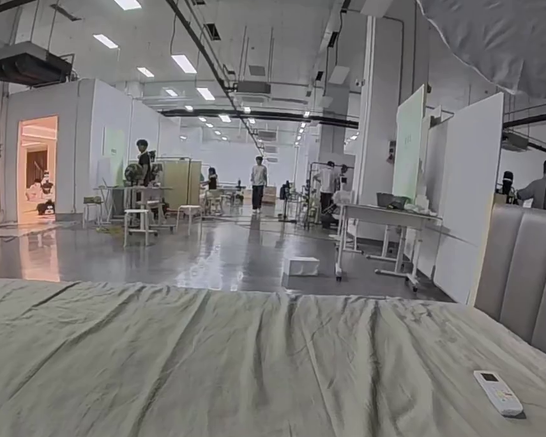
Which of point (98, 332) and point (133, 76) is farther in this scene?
point (133, 76)

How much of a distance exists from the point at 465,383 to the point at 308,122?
23.949 feet

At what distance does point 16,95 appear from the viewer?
6351 millimetres

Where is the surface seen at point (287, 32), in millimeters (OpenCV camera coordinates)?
(289, -3969, 7188)

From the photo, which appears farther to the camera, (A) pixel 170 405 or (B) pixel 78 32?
(B) pixel 78 32

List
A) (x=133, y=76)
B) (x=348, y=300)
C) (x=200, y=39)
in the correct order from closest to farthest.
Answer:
(x=348, y=300)
(x=200, y=39)
(x=133, y=76)

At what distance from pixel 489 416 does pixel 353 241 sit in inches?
194.35

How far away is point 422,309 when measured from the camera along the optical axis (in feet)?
3.19

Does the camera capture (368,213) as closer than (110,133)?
Yes

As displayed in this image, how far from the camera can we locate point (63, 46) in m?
6.23

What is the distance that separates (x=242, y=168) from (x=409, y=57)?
376.7 cm

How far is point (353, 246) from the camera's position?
5.20 m

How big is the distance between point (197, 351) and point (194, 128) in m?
7.40

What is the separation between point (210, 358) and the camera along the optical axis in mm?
589

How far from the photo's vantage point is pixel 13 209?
633.9 cm

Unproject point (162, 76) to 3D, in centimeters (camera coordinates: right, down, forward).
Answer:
(-237.7, -327.7, 768.9)

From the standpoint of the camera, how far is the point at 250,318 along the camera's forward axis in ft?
2.64

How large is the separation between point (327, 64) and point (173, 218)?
4387 millimetres

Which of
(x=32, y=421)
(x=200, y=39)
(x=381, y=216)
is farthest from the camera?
(x=200, y=39)

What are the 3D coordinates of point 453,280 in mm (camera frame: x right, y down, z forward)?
(1572, 466, 2896)

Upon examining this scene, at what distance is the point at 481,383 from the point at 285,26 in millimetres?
7815

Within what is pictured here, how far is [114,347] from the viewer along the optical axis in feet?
1.97

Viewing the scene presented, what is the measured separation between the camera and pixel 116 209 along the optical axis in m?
6.39
